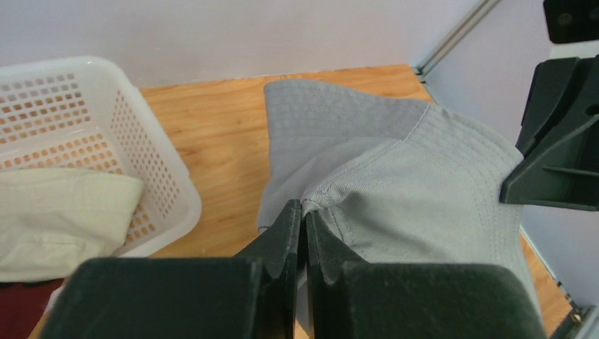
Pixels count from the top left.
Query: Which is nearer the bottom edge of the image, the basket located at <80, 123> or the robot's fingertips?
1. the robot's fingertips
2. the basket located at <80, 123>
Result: 1. the robot's fingertips
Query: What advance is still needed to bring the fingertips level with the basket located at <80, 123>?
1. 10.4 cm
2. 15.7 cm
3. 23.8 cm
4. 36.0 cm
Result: 3. 23.8 cm
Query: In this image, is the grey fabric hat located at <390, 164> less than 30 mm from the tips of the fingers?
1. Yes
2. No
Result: 2. No
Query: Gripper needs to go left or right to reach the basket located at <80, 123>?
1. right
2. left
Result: 2. left
